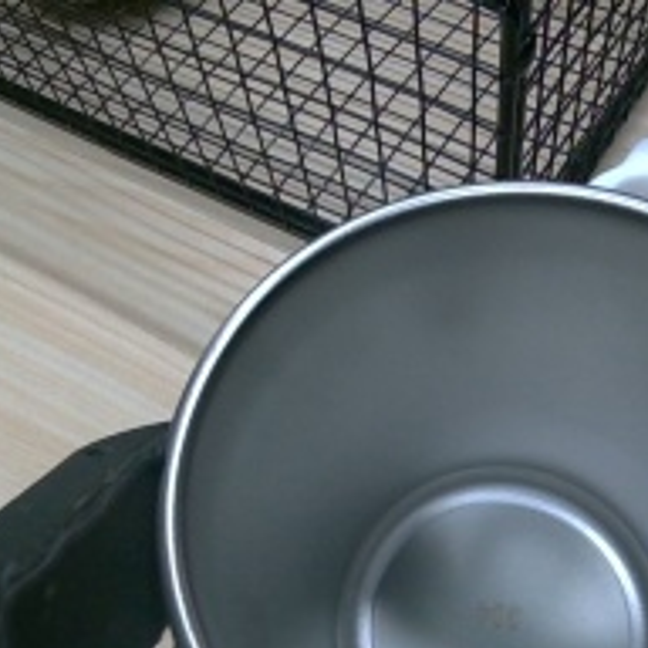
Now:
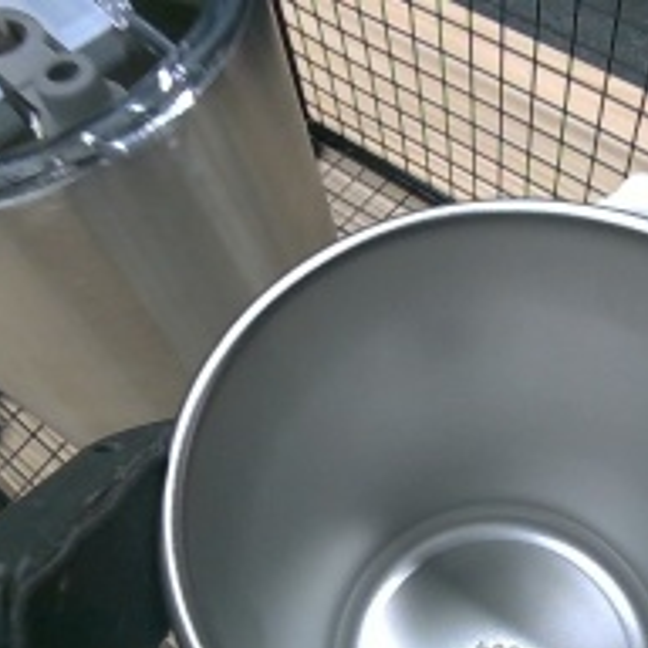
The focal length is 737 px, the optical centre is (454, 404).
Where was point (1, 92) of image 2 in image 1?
out of view
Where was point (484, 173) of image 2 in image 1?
out of view
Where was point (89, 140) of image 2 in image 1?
out of view
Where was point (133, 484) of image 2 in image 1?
on the gripper
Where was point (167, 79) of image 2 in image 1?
out of view
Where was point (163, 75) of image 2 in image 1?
out of view
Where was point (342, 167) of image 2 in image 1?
out of view
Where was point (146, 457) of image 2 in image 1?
on the gripper
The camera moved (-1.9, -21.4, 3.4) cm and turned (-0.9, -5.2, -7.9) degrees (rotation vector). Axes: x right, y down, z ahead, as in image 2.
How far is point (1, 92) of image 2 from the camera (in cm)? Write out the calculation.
Match in image 1: out of view, so can't triangulate
Depth by eye ~ 11.6 cm
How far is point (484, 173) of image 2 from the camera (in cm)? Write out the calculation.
Match in image 1: out of view, so can't triangulate
Depth by eye ~ 33.0 cm
